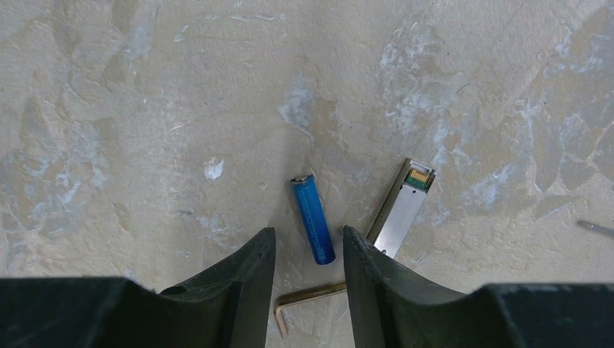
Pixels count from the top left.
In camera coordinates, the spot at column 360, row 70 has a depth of 13 cm.
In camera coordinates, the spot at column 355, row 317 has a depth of 11 cm.
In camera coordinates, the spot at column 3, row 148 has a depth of 13 cm.
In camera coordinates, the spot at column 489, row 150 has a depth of 15 cm.
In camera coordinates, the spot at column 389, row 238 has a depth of 15 cm.
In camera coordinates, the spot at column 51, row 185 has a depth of 14 cm.
